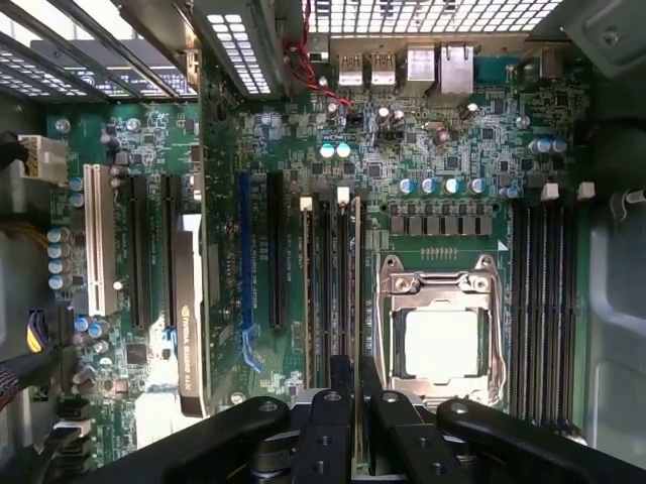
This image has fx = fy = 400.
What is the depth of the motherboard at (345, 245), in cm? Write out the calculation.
True span ≈ 31.1 cm
Edges: (55, 271), (583, 225)
Span in pixels = sqrt((583 - 55)^2 + (271 - 225)^2) = 530 px
Distance = focal length * true span / span in pixels = 400 * 31.1 / 530 = 23.5 cm
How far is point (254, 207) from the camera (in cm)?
23.6
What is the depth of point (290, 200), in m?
0.235
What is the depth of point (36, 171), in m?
0.209
